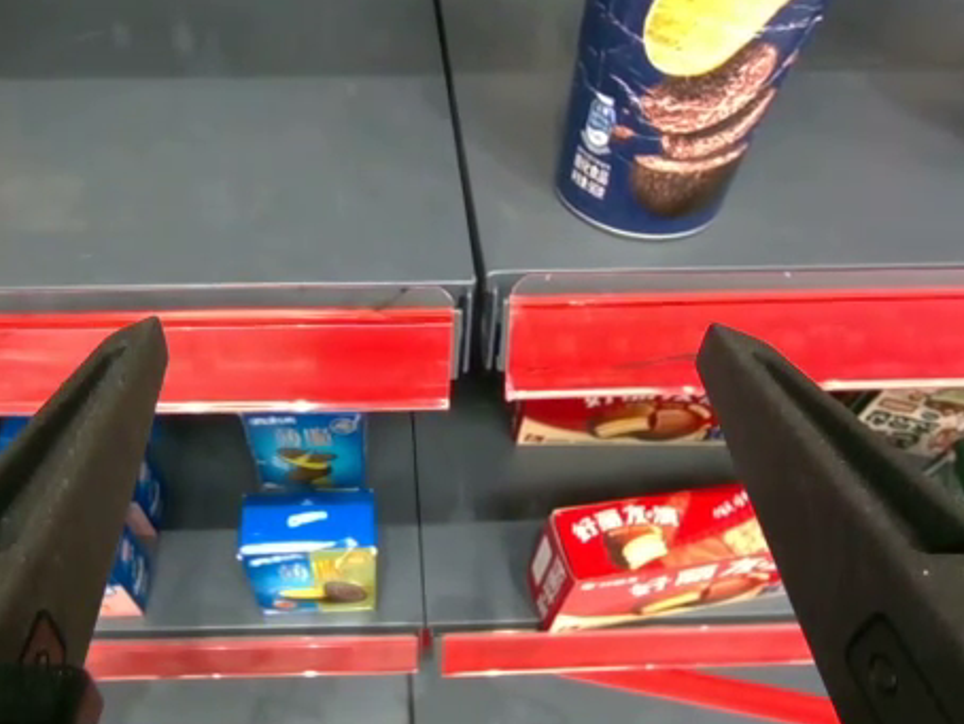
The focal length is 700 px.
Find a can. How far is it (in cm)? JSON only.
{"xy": [691, 45], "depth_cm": 21.2}
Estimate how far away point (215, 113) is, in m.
0.319
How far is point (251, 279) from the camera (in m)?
0.259
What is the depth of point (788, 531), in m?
0.098
